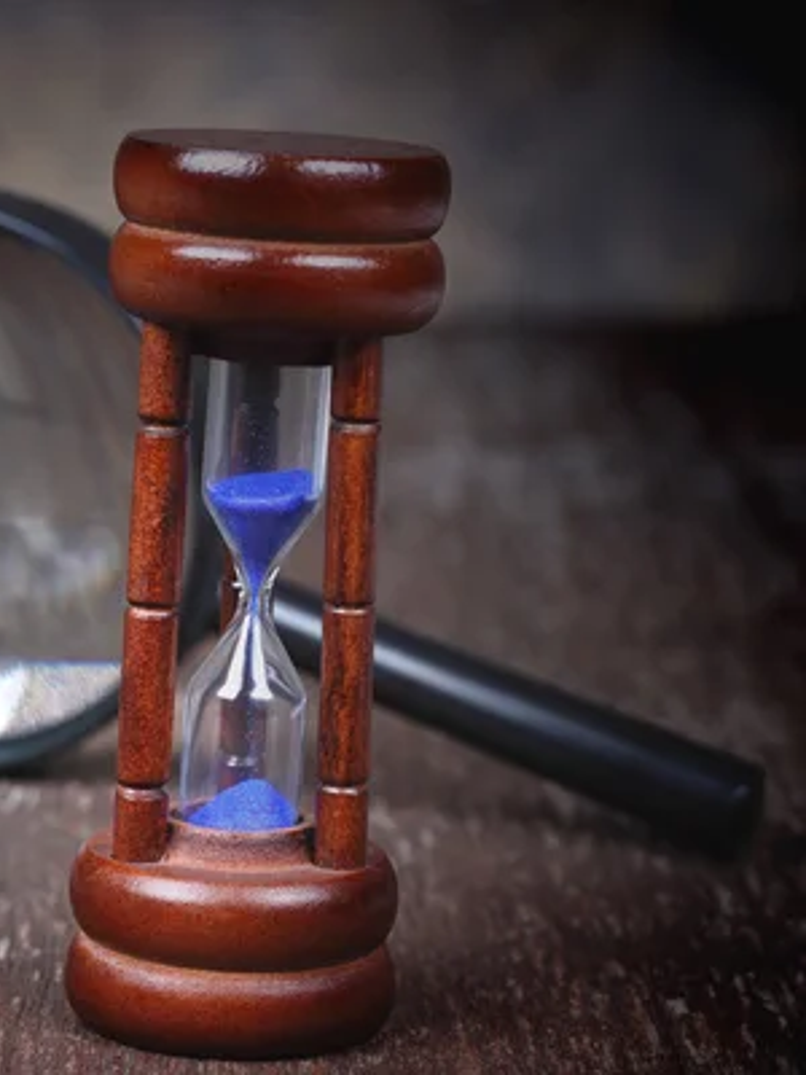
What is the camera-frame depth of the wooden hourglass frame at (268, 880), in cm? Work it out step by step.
Edge pixels: (286, 130), (228, 1057)
Real size parallel to the image plane ≈ 13.0 cm
Size in pixels = √((286 − 228)² + (1057 − 130)²) = 929 px
Focal length ≈ 3900 px
Depth = focal length × real size ÷ size in pixels = 3900 × 13.0 ÷ 929 = 54.6 cm
